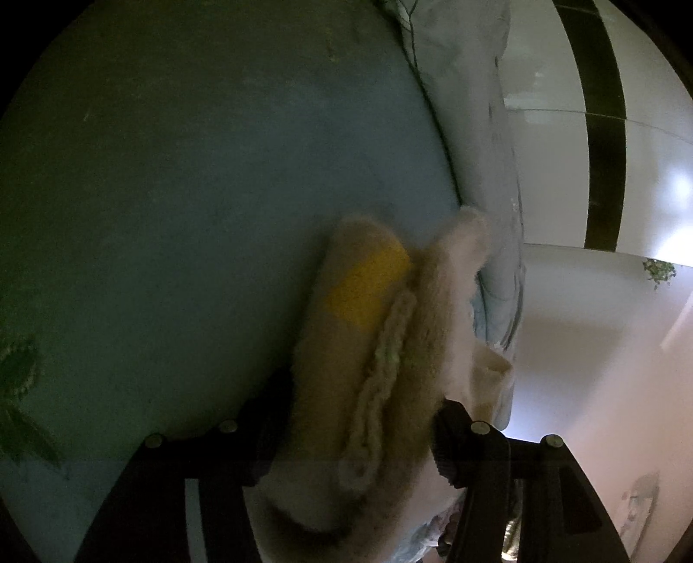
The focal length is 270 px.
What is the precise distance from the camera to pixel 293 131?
4.47 inches

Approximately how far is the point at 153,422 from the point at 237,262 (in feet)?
0.250

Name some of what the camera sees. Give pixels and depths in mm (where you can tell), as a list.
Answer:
- quilt [477, 130]
- blue bed cover [195, 195]: 84 mm
- fuzzy cream garment [403, 347]

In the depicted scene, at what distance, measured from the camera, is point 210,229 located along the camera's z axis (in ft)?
0.300

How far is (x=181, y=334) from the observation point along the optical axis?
8.7 cm

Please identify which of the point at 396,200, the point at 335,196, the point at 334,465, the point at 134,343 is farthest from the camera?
the point at 396,200

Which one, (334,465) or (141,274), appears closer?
(141,274)

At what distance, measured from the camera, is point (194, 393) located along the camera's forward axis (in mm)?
92

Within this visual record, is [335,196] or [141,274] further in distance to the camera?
[335,196]

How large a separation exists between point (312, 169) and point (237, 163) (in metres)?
0.045

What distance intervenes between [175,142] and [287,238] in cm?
6.9

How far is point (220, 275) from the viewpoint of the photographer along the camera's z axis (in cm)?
9.8

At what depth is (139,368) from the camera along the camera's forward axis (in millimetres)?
73

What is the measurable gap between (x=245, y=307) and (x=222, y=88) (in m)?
0.099

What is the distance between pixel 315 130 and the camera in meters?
0.123

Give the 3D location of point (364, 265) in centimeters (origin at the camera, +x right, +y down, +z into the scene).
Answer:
(0.8, -1.4, 12.2)

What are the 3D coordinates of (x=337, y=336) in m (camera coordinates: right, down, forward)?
(-0.004, 0.017, 0.115)

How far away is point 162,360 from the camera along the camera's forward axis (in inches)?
3.17
